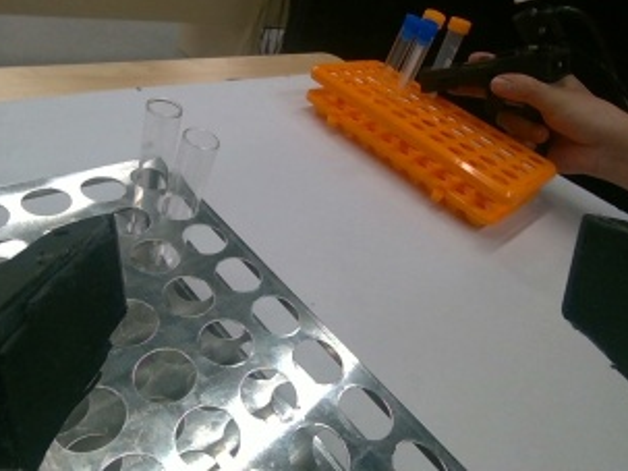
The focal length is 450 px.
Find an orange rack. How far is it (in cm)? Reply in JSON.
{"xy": [481, 175], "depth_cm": 37.7}
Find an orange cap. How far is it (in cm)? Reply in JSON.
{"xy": [459, 25], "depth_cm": 44.0}
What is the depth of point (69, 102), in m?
0.38
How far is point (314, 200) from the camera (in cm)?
36.7
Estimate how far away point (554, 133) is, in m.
0.46
